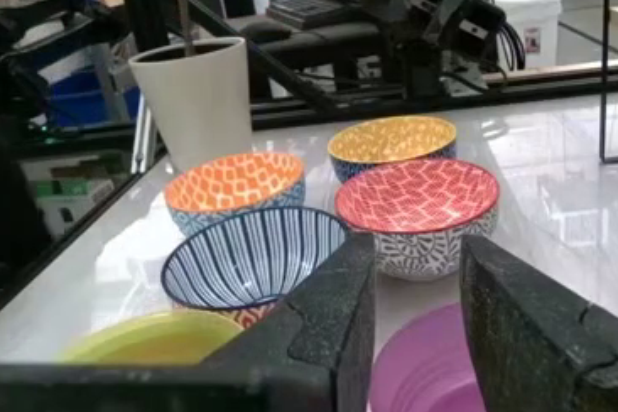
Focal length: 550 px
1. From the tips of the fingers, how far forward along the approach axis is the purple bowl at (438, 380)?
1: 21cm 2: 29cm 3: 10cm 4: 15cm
4
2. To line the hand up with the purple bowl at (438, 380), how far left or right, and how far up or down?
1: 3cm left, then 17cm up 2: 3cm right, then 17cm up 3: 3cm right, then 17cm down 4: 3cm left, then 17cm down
3
